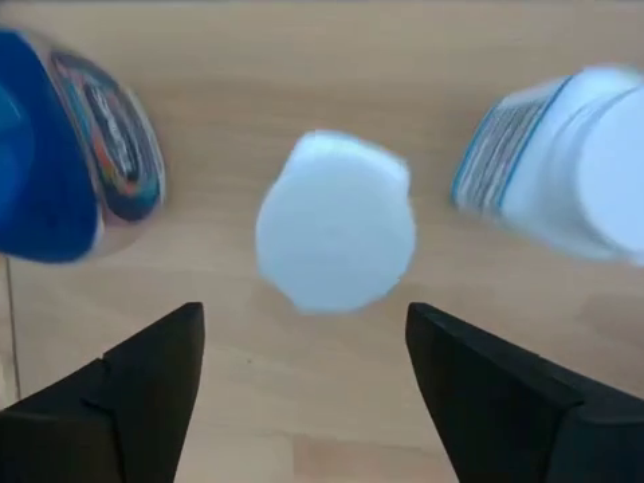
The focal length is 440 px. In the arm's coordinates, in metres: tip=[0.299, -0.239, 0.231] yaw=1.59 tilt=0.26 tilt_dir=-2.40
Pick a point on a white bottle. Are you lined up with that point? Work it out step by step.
White bottle: at (336, 223)
Going straight down, the gripper lands at: (312, 314)
Offset right in the image ≈ 0.005 m
Offset up in the image ≈ 0.024 m
Image right, in the arm's axes = (cos(yaw), sin(yaw)) = (cos(1.59), sin(1.59)) = (-0.019, 1.000)
Image up, in the arm's axes = (-sin(yaw), cos(yaw)) = (-1.000, -0.019)
Move = offset right × image right + offset up × image up = 0.005 × (-0.019, 1.000) + 0.024 × (-1.000, -0.019) = (-0.024, 0.005) m
Target = tip + move = (0.299, -0.239) + (-0.024, 0.005) = (0.275, -0.234) m
Distance to move = √((-0.024)² + 0.005²) = 0.025 m
Lined up (within 0.02 m)? 0.025 ≥ 0.02, so no
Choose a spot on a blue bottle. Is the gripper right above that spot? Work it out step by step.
Blue bottle: at (23, 132)
Going straight down, the gripper lands at: (312, 314)
Offset right in the image ≈ -0.072 m
Offset up in the image ≈ 0.046 m
Image right, in the arm's axes = (cos(yaw), sin(yaw)) = (cos(1.59), sin(1.59)) = (-0.019, 1.000)
Image up, in the arm's axes = (-sin(yaw), cos(yaw)) = (-1.000, -0.019)
Move = offset right × image right + offset up × image up = -0.072 × (-0.019, 1.000) + 0.046 × (-1.000, -0.019) = (-0.045, -0.073) m
Target = tip + move = (0.299, -0.239) + (-0.045, -0.073) = (0.254, -0.312) m
Distance to move = √((-0.045)² + (-0.073)²) = 0.086 m
Lined up (within 0.02 m)? 0.086 ≥ 0.02, so no
